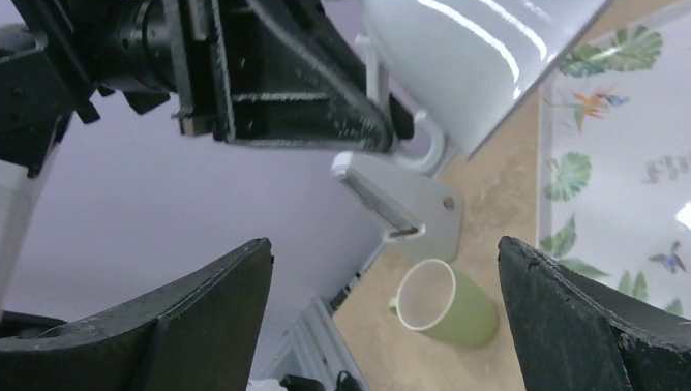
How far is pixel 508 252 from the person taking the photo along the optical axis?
0.444 feet

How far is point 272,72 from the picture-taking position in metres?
0.21

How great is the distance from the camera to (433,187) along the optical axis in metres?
0.62

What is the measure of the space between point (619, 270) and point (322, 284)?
1.643 ft

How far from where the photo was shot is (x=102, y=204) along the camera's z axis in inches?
24.91

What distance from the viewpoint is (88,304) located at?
0.68 meters

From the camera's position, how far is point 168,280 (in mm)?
707

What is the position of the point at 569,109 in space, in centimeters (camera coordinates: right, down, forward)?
(30.3, -11.7, 58.1)

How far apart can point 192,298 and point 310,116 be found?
131 millimetres

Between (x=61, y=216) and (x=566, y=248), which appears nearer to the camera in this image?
(x=566, y=248)

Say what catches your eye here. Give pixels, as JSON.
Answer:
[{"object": "glossy mug wall", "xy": [487, 22]}]

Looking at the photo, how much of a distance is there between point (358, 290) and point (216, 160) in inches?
11.84

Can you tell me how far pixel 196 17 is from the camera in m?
0.21

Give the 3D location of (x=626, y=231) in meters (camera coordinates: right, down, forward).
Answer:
(0.292, 0.037, 0.441)

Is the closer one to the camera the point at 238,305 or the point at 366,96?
the point at 238,305

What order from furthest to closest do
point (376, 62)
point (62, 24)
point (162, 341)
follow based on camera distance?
1. point (62, 24)
2. point (376, 62)
3. point (162, 341)

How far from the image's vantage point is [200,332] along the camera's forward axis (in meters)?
0.10

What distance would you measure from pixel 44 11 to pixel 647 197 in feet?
1.70
